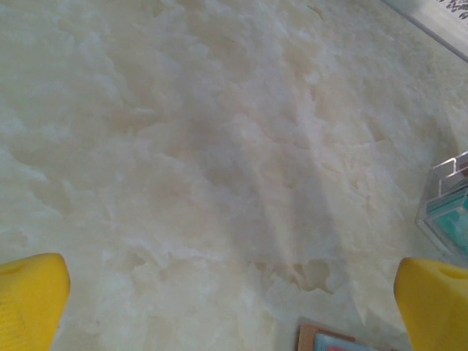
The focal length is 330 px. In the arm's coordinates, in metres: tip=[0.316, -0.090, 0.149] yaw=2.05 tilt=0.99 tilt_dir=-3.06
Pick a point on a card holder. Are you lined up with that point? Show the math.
Card holder: at (326, 338)
Where the gripper would land if it went straight down: (117, 286)
Error right in the image ~ 0.160 m
Error up in the image ~ -0.033 m
Image right, in the arm's axes = (cos(yaw), sin(yaw)) = (cos(2.05), sin(2.05)) = (-0.461, 0.887)
Image up, in the arm's axes = (-sin(yaw), cos(yaw)) = (-0.887, -0.461)
Move = error right * image right + error up * image up = 0.160 * (-0.461, 0.887) + (-0.033) * (-0.887, -0.461) = (-0.044, 0.157) m
Target = tip + move = (0.316, -0.090) + (-0.044, 0.157) = (0.272, 0.067) m
Distance to move = sqrt((-0.044)**2 + 0.157**2) = 0.163 m
Lined up (within 0.02 m)? 0.163 >= 0.02, so no
